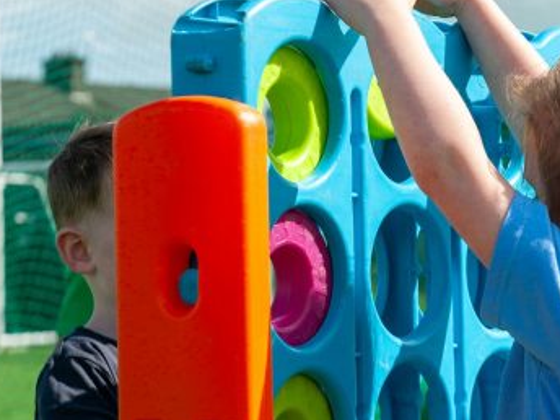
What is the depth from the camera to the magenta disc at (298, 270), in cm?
201.0
